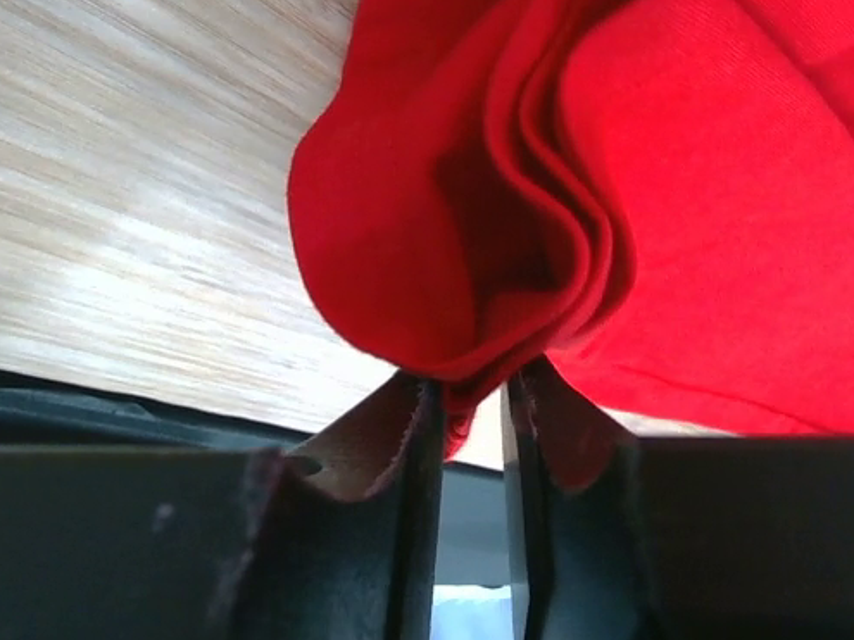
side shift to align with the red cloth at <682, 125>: right by 0.05 metres
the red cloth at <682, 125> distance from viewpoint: 0.15 metres
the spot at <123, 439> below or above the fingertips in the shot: below
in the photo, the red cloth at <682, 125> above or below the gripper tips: above
